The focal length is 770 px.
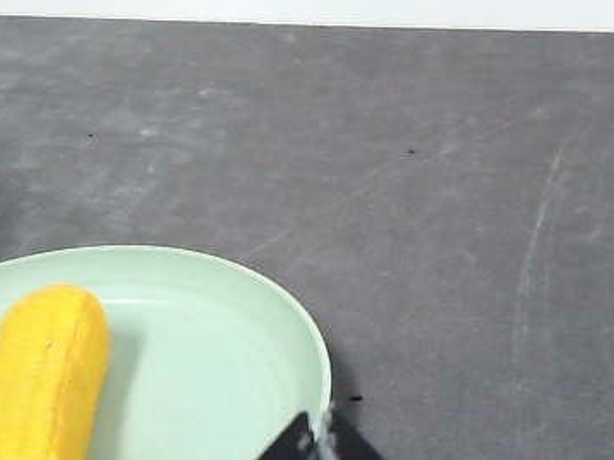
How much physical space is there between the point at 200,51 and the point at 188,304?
1.335 ft

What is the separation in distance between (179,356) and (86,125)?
0.963ft

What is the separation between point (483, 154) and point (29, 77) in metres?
0.384

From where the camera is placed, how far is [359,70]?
65.2 centimetres

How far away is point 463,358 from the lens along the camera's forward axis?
32.7 centimetres

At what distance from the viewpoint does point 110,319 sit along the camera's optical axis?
0.349 metres

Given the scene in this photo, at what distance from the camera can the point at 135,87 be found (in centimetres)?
62.8

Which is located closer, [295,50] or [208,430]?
[208,430]

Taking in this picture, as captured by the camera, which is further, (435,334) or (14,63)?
(14,63)

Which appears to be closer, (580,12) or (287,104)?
(287,104)

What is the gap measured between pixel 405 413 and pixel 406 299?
78mm

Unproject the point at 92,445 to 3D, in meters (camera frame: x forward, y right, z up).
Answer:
(0.284, -0.080, -0.081)

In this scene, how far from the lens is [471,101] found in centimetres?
58.6

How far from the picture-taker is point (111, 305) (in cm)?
35.5

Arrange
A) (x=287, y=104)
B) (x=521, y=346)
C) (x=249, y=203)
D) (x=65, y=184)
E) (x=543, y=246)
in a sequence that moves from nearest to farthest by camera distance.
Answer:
(x=521, y=346) → (x=543, y=246) → (x=249, y=203) → (x=65, y=184) → (x=287, y=104)

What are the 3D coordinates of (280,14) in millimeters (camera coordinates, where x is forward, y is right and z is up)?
(779, -26, 213)

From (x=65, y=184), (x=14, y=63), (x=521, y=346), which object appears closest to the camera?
(x=521, y=346)

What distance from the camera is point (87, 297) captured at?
31.2 cm

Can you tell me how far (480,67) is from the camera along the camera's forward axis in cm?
65.3

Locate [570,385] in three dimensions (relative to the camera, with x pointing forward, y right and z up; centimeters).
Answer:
(30.9, 10.8, -6.4)

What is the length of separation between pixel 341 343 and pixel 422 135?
0.774 ft

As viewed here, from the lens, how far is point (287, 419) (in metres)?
0.287

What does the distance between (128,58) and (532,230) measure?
0.422 meters
